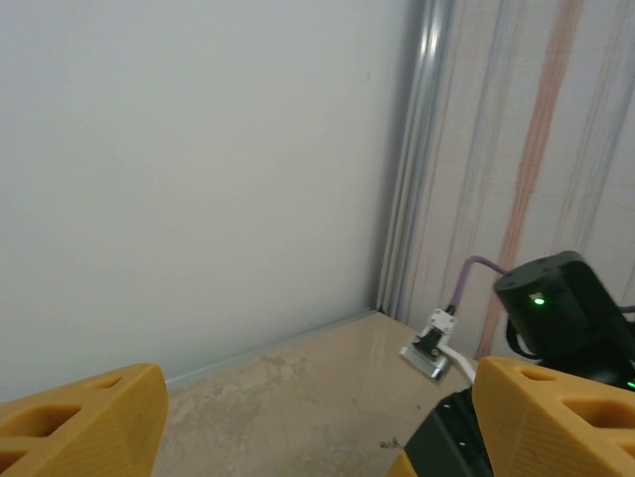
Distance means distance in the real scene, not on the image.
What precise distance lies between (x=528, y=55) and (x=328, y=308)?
671 millimetres

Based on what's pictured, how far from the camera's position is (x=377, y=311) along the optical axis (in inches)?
38.99

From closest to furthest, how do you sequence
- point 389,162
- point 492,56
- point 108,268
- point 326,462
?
point 326,462 < point 108,268 < point 492,56 < point 389,162

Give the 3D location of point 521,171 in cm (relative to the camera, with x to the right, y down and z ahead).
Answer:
(39.6, -12.3, 73.2)

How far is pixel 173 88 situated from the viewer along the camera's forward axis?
563 millimetres

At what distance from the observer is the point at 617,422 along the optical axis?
0.224 feet

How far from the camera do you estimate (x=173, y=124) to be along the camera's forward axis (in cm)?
57.7

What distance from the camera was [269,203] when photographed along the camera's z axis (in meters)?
0.74

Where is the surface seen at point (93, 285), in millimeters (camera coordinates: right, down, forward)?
(-325, 73, 568)

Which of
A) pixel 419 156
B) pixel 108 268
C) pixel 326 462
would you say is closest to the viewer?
pixel 326 462

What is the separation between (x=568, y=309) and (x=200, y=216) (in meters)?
0.53

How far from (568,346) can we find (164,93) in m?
0.57

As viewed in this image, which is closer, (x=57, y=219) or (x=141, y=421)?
(x=141, y=421)

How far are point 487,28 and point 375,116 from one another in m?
0.27

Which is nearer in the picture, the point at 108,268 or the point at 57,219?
the point at 57,219

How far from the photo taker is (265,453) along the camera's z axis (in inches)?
19.15

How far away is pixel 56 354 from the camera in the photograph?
559 millimetres

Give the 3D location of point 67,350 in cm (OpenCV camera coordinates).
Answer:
(-36.5, 17.0, 56.9)

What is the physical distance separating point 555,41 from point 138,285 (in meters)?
0.82

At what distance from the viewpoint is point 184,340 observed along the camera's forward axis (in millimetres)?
699

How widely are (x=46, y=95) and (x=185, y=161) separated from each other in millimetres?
195

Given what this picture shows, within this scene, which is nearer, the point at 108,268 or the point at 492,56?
the point at 108,268

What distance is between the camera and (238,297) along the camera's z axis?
0.75m
